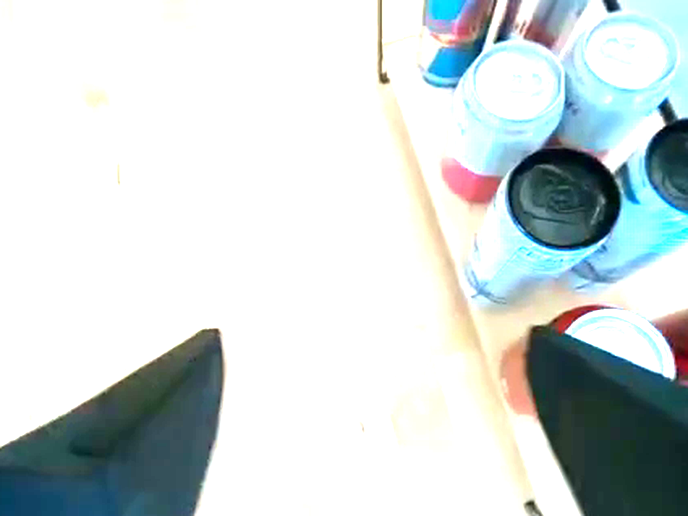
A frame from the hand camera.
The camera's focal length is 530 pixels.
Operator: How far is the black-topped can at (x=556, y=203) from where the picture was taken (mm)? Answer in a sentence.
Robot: The black-topped can at (x=556, y=203) has a depth from the camera of 257 mm.
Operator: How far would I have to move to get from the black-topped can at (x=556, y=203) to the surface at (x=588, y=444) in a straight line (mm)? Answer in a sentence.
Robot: The segment joining the black-topped can at (x=556, y=203) and the surface at (x=588, y=444) has a length of 190 mm.
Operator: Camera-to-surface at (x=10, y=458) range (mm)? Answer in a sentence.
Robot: From the viewpoint of this photo, the surface at (x=10, y=458) is 56 mm away.
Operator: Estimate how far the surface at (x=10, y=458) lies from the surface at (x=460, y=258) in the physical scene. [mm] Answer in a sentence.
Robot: A string stretched from the surface at (x=460, y=258) to the surface at (x=10, y=458) would measure 377 mm.
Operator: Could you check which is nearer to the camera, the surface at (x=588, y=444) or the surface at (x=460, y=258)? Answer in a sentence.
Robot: Looking at the surface at (x=588, y=444) and the surface at (x=460, y=258), the camera sits closer to the surface at (x=588, y=444).
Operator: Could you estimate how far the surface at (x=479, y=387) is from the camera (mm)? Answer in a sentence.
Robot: The estimated depth of the surface at (x=479, y=387) from the camera is 425 mm.
